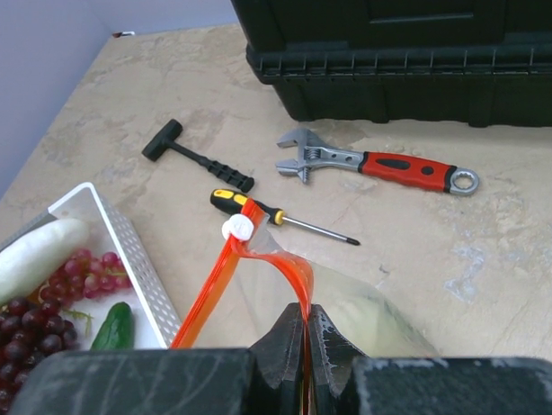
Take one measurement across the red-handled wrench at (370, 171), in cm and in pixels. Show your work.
Real span ≈ 20.8 cm
Endpoints: (297, 153), (465, 195)
Span in pixels = √((465 - 297)² + (195 - 153)²) = 173 px
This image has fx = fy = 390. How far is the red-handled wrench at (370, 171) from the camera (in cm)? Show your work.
Distance from the camera = focal length · real span / span in pixels = 390 · 20.8 / 173 = 46.9 cm
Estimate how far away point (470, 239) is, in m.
0.40
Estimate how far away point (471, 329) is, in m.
0.36
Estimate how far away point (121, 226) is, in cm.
48.3
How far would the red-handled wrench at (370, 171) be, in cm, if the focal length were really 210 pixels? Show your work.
Distance from the camera = focal length · real span / span in pixels = 210 · 20.8 / 173 = 25.2 cm
